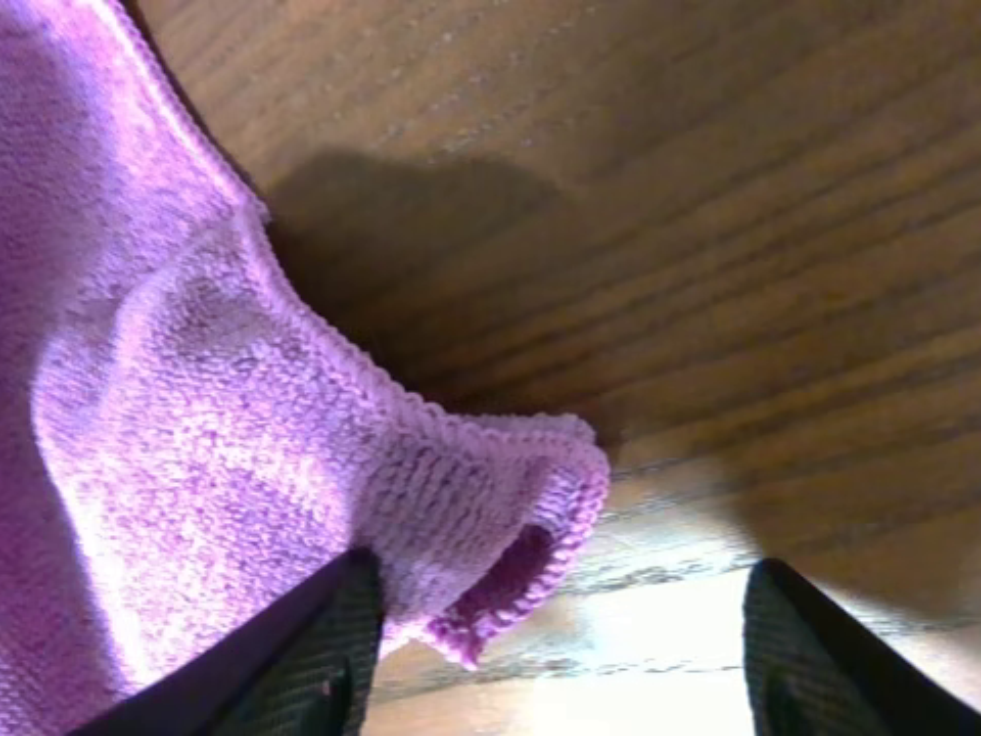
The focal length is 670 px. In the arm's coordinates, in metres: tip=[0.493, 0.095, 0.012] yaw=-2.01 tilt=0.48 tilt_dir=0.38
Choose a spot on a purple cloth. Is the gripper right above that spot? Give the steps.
Purple cloth: pixel (168, 446)
Spot straight below the gripper: (602, 555)
Offset right in the picture ≈ -0.064 m
Offset up in the picture ≈ 0.019 m
Picture right, in the arm's axes = (cos(yaw), sin(yaw)) = (cos(-2.01), sin(-2.01)) = (-0.425, -0.905)
Picture up, in the arm's axes = (-sin(yaw), cos(yaw)) = (0.905, -0.425)
Move = offset right × picture right + offset up × picture up = -0.064 × (-0.425, -0.905) + 0.019 × (0.905, -0.425) = (0.044, 0.050) m
Goal = tip + move = (0.493, 0.095) + (0.044, 0.050) = (0.537, 0.145) m
Distance to move = √(0.044² + 0.050²) = 0.067 m
Lined up (within 0.02 m)? 0.067 ≥ 0.02, so no
